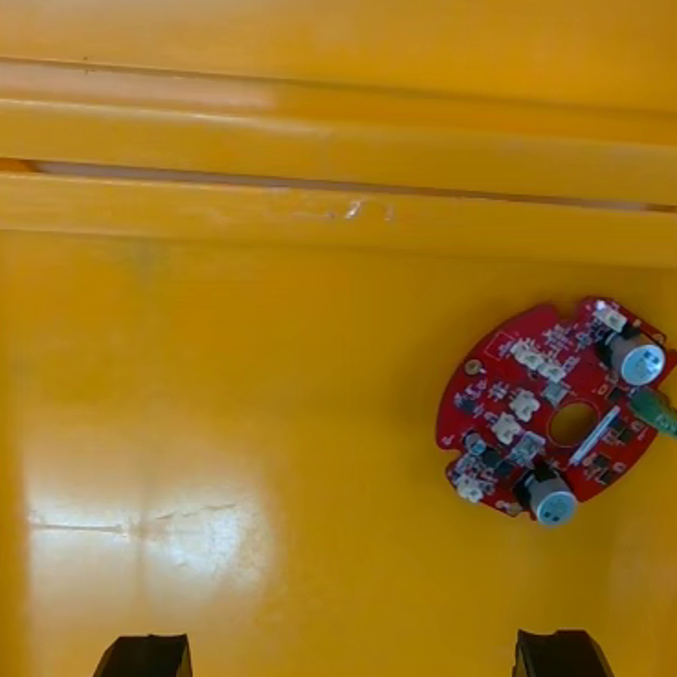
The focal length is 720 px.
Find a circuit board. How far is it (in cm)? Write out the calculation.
Pixel: (503, 410)
Edges: (463, 496), (640, 320)
Apparent size = √((640 − 463)² + (496 − 320)²) = 250 px
True size ≈ 9.1 cm
Depth = focal length × true size / apparent size = 720 × 9.1 / 250 = 26.2 cm
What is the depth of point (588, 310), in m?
0.252
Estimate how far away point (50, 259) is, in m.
0.249
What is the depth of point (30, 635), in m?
0.305
